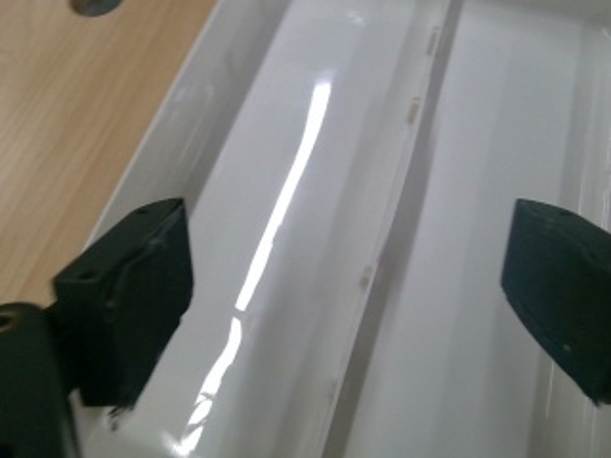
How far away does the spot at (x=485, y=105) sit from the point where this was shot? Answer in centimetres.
Approx. 29.2 centimeters
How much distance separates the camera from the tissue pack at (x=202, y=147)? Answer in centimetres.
I can't tell, because I don't see any tissue pack.
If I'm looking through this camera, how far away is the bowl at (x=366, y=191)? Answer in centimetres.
I don't see any bowl in this image.
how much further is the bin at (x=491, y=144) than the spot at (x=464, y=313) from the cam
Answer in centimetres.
Approx. 3.7 centimeters
